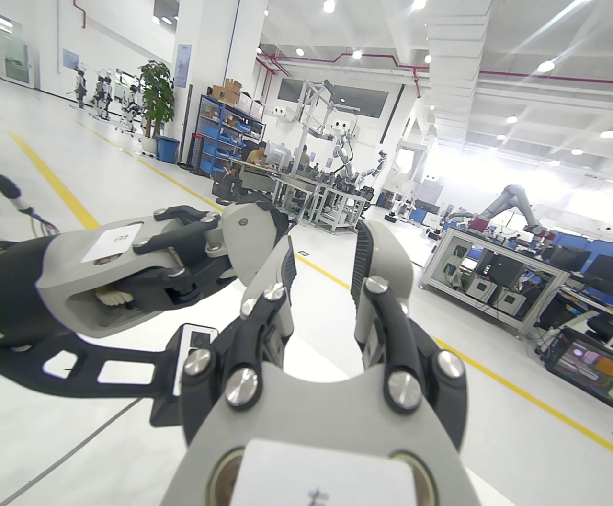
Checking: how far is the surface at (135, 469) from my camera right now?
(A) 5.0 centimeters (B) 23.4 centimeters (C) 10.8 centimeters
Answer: (B)
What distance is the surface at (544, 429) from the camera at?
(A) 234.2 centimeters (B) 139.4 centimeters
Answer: (B)
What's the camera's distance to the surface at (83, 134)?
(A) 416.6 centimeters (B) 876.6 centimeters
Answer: (A)
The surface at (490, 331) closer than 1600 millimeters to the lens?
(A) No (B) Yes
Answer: (A)
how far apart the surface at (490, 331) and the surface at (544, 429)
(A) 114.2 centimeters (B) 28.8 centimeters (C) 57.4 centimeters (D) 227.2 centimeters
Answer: (A)
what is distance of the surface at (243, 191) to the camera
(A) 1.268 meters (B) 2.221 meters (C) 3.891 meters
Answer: (C)
